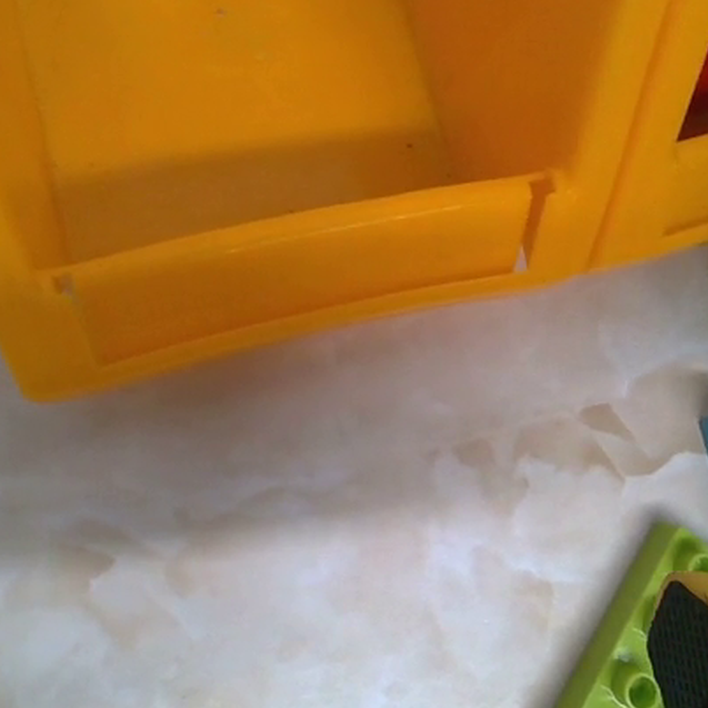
Q1. The empty orange bin seen at 228,154 closer than 0.073 m to the fingertips? Format: JSON
A1. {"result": false}

Q2. For alignment with the lime brick seen at 624,680, would you move the gripper left or right? Format: JSON
A2. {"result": "right"}

Q3. Along the gripper's pointing direction, how far is the fingertip plane from the lime brick seen at 624,680, in metres? Format: JSON
A3. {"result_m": 0.042}

Q4. From the wrist camera's point of view, how high or low is the lime brick seen at 624,680 relative to the gripper's aim, in metres? Format: JSON Positive means up.
A4. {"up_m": -0.068}

